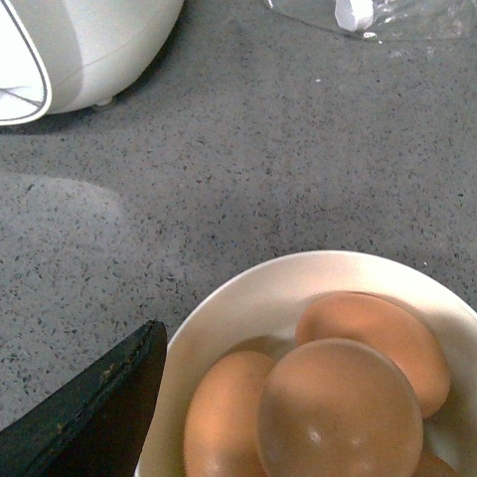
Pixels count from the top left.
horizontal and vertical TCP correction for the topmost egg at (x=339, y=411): 0.4 cm right, then 0.7 cm down.
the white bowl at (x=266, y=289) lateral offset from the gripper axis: 1.6 cm left.
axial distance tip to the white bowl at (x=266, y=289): 4.2 cm.
